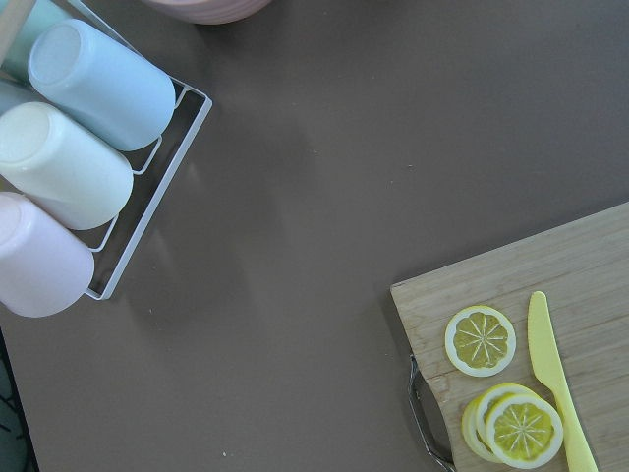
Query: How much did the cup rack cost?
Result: The photo can't show what the cup rack cost.
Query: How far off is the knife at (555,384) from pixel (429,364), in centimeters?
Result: ~10.0 cm
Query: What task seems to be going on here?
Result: Slicing a lemon
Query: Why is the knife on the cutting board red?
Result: The knife on the cutting board is yellow, not red.
